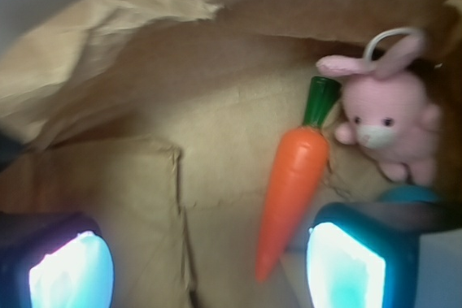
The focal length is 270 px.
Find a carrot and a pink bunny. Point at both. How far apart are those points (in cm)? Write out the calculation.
Carrot: at (294, 172), depth ≈ 15.3 cm
Pink bunny: at (385, 119), depth ≈ 12.1 cm
Offset across the image ≈ 4.3 cm
Depth offset = 15.3 - 12.1 = 3.2 cm
Total distance = sqrt(offset across the image^2 + depth offset^2) = sqrt(4.3^2 + 3.2^2) = 5.4 cm
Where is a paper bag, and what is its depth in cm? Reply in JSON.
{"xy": [159, 75], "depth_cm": 16.0}
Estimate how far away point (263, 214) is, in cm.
16.2
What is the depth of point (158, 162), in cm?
17.6
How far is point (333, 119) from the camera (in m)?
0.156
